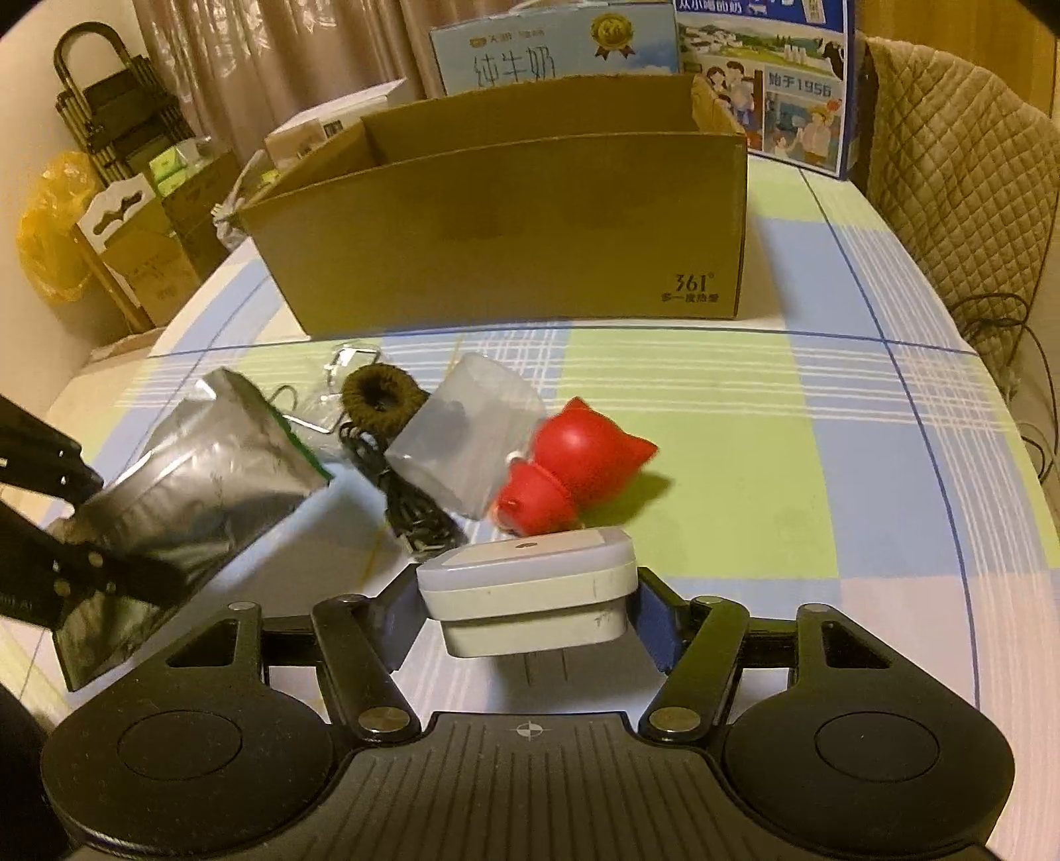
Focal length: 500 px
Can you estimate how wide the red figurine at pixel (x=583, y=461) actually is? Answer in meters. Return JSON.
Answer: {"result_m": 0.039}
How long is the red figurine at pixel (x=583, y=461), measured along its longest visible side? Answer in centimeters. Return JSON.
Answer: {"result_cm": 6.4}
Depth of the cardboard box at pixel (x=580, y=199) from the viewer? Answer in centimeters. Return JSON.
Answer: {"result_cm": 25.3}
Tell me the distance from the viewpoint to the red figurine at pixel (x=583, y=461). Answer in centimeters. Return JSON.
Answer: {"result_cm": 20.7}
